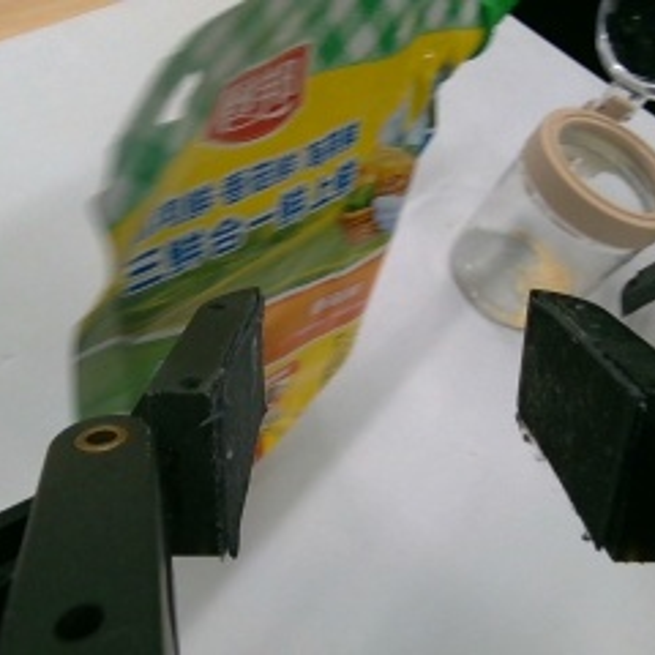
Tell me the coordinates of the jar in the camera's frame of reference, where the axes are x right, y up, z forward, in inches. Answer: [4.4, 2.2, 10.3]
